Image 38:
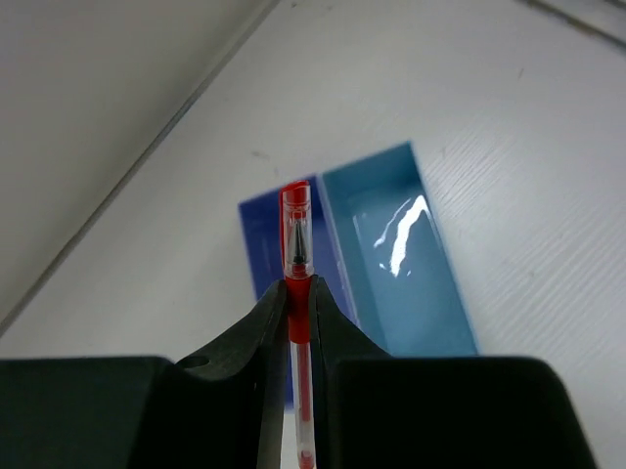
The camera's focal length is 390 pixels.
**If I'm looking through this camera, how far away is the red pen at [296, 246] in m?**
0.127 m

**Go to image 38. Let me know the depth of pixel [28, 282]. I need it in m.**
0.506 m

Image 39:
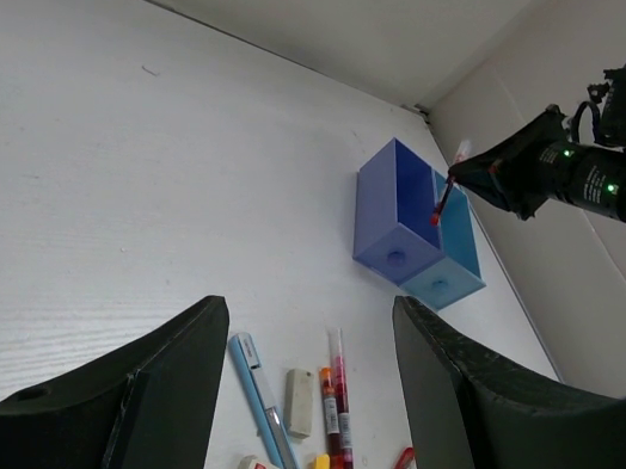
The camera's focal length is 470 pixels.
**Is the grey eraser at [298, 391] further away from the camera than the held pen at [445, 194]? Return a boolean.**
false

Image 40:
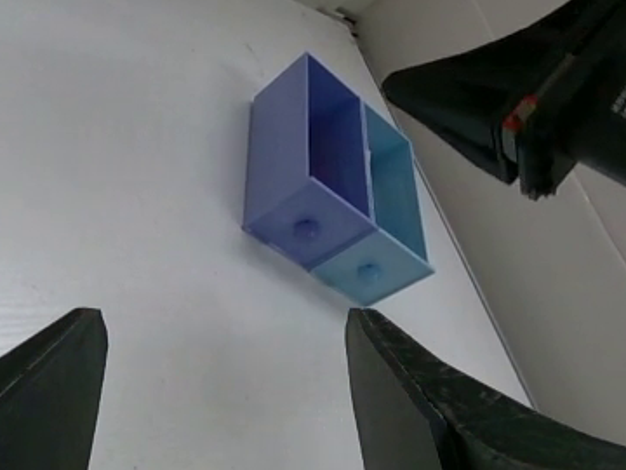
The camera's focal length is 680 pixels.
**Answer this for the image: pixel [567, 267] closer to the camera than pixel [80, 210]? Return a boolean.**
false

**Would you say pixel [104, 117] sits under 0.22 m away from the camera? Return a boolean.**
false

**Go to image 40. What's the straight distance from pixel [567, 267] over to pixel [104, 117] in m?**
0.589 m

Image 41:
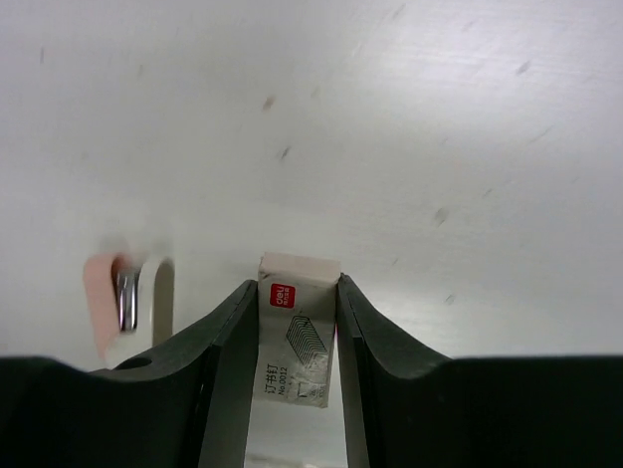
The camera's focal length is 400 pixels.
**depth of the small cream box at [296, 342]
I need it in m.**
0.137 m

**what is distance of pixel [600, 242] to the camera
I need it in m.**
0.205 m

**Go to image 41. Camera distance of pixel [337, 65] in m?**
0.200 m

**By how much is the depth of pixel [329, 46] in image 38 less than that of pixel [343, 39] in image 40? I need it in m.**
0.480 m

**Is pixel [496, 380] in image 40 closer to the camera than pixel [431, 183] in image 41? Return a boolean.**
false

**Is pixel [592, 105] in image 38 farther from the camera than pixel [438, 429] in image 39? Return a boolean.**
true

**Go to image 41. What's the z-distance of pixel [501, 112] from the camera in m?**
0.198 m

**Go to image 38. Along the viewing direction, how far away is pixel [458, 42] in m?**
0.358 m

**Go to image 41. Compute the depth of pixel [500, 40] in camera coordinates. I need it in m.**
0.193 m

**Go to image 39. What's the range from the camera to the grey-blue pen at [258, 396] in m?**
0.354 m

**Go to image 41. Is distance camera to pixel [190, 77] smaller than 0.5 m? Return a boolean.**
true

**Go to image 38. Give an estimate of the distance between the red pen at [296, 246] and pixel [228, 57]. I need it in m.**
0.409 m

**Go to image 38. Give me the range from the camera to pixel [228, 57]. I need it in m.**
0.459 m

